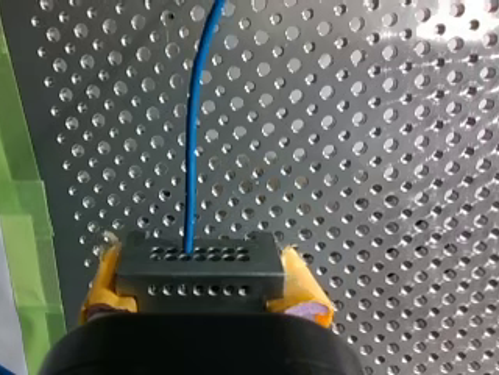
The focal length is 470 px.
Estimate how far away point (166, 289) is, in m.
0.12
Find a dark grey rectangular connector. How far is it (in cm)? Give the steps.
Position in the image: (223, 278)
Edge pixels: (117, 272), (283, 272)
Span in the image = 283 − 117 = 166 px
Real span ≈ 4.0 cm
Depth = focal length × real span / span in the image = 470 × 4.0 / 166 = 11.3 cm
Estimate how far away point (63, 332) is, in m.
0.40
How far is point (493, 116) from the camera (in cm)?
30.9
